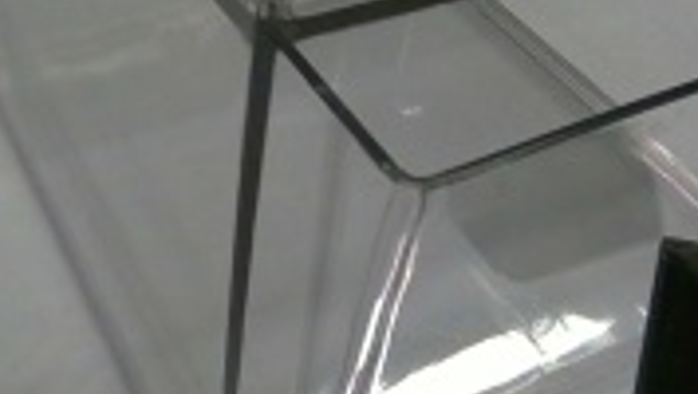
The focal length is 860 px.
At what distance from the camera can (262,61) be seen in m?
0.071

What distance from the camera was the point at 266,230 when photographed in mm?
86

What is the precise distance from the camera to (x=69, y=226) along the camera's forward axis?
7.37 inches

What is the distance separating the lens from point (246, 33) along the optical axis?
0.071 metres

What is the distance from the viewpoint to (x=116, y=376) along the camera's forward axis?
168 mm

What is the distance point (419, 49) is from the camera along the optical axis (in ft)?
0.852

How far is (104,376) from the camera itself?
168 mm

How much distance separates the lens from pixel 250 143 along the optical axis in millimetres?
78

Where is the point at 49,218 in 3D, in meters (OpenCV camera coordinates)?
(-0.070, 0.005, 0.193)

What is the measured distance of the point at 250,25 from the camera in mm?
70
